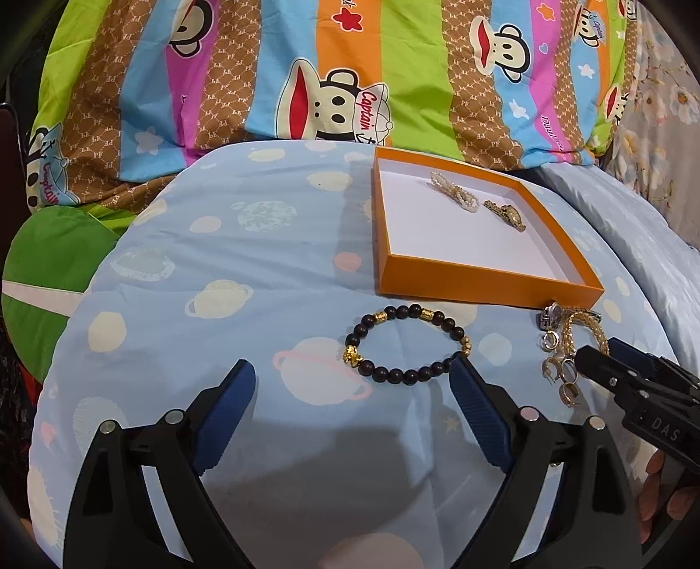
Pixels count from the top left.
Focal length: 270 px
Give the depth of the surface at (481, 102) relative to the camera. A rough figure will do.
Close to 0.42 meters.
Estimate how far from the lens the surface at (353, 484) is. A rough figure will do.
I'd estimate 0.09 meters.
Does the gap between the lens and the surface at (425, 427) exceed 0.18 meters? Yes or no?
no
